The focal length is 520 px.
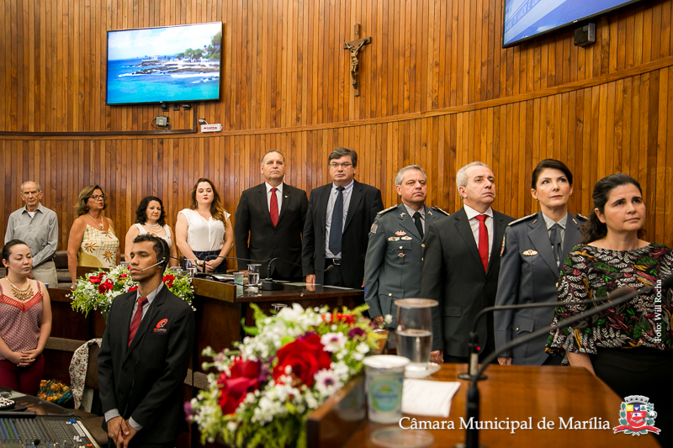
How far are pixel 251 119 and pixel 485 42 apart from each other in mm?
3025

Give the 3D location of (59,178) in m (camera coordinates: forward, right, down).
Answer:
(7.21, -3.85, -0.63)

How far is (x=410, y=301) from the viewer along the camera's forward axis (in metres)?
1.29

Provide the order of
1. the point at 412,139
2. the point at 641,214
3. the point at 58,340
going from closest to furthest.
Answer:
the point at 641,214
the point at 58,340
the point at 412,139

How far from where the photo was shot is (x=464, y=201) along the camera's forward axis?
2846mm

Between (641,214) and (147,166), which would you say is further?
(147,166)

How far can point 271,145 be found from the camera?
20.7 ft

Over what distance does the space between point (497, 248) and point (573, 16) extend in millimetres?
2162

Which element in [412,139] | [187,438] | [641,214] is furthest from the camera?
[412,139]

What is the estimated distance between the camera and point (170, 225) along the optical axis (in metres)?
6.92

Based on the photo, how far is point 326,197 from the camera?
4129mm

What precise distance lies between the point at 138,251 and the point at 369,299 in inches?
52.9

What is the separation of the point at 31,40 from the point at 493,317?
748 cm

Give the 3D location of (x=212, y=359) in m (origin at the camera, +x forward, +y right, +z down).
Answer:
(3.18, -0.76, 0.83)

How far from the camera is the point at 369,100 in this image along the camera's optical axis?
5547mm

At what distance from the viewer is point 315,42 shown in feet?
19.5

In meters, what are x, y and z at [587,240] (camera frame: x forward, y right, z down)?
(2.09, 1.01, 0.07)

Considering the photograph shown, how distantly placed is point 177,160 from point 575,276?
587 centimetres

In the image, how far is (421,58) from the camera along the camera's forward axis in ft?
16.7

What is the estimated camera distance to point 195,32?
6.66 meters

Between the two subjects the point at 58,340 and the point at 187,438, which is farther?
the point at 58,340

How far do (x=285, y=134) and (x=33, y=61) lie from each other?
13.0 ft
